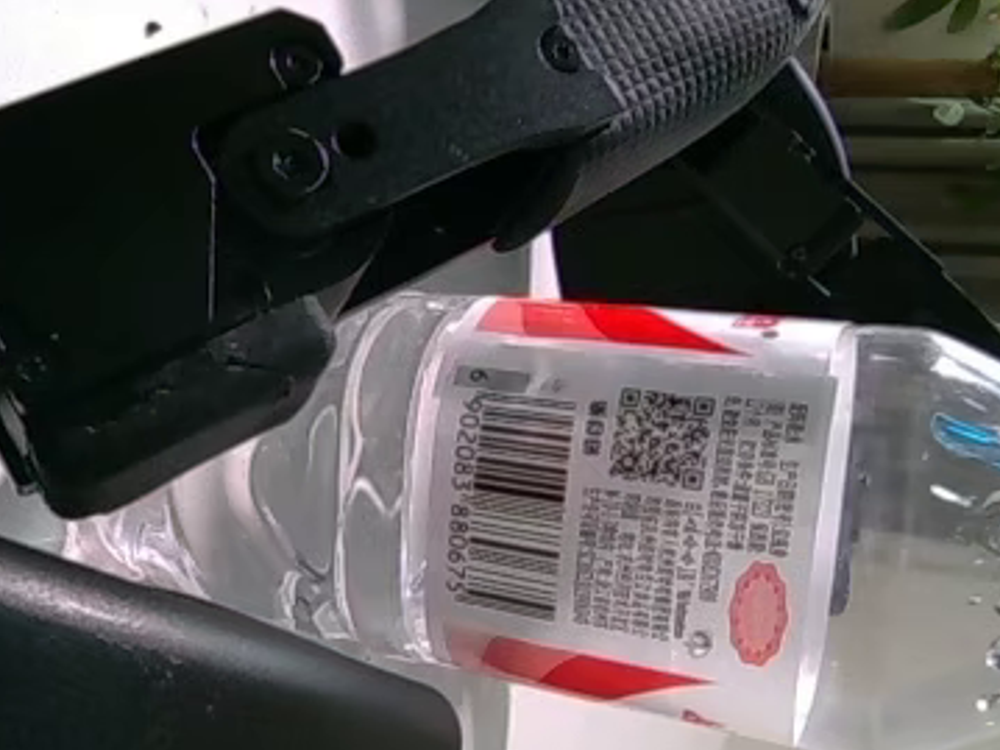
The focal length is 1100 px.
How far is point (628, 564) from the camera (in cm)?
12.2
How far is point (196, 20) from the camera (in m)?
0.179
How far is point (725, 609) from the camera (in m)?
0.117
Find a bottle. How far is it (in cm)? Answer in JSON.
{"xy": [828, 539], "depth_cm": 11.3}
